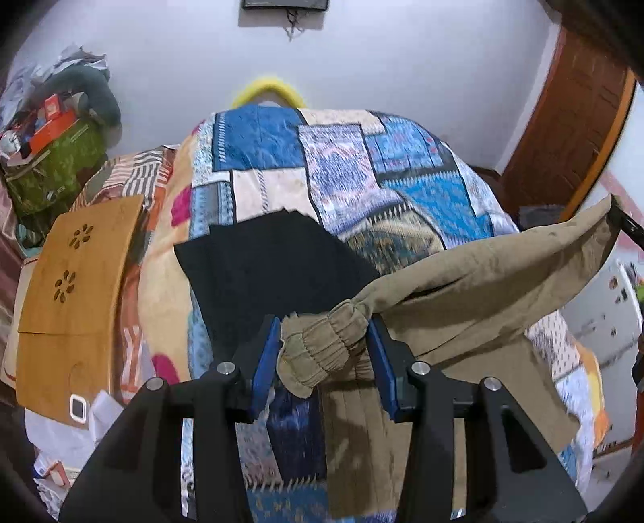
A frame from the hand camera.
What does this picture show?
A two-armed black gripper with blue pads holds khaki clothing over a bed with a patchwork cover, with a black cloth lying nearby in a cluttered room.

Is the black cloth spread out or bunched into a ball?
The black cloth is spread out.

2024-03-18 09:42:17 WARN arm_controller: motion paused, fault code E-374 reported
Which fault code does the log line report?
The log line reports fault code E-374.

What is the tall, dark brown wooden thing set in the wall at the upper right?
A door

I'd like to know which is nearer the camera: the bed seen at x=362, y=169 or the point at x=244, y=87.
The bed seen at x=362, y=169.

